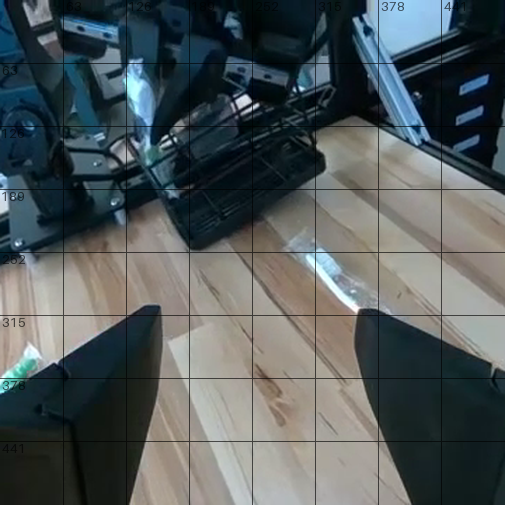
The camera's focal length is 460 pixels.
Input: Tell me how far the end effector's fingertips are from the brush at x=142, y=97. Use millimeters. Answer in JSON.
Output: {"result_mm": 235}
